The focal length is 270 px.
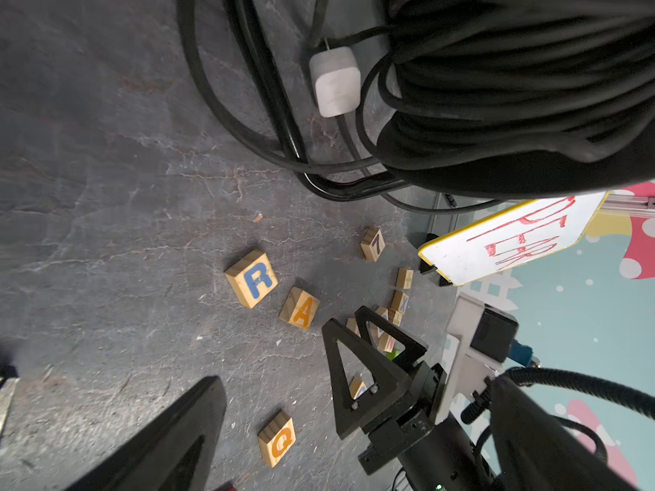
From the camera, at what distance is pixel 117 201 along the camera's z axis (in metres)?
0.156

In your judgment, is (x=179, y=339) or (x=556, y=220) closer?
(x=179, y=339)

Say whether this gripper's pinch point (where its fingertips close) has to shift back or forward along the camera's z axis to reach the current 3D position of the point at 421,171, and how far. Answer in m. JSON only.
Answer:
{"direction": "forward", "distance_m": 0.075}

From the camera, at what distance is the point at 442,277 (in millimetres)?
616

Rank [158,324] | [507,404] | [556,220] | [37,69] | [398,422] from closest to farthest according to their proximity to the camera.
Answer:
[507,404] < [37,69] < [158,324] < [398,422] < [556,220]

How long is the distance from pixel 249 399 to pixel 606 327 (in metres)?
0.802

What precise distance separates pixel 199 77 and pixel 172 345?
158mm

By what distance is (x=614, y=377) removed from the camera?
0.559m

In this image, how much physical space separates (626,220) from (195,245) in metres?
0.933

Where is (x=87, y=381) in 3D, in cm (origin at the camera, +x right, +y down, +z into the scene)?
(-12.6, 6.7, 16.1)

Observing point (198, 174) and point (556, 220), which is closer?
point (198, 174)

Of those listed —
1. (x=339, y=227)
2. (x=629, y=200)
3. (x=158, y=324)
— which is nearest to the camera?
(x=158, y=324)

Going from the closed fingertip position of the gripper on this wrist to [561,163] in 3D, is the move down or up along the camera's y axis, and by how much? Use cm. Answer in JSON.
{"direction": "up", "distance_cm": 8.6}

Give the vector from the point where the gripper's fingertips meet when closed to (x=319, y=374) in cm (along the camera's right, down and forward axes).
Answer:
(-1.7, 8.9, 22.1)

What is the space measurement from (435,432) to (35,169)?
28.4 centimetres

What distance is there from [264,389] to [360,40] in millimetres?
326

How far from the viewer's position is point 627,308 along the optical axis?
0.572 m

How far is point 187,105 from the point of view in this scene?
0.565ft

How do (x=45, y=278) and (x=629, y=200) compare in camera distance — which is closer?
(x=45, y=278)

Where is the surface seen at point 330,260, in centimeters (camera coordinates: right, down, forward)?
(0.5, 1.5, 30.0)

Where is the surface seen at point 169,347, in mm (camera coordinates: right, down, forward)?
(-101, 61, 189)

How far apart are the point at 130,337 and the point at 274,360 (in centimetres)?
12.1

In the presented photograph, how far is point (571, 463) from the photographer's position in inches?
2.25

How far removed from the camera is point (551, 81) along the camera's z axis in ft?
0.367

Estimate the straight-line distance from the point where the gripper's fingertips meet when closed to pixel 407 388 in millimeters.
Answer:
126

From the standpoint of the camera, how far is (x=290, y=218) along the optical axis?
9.77 inches

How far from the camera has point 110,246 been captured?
0.517ft
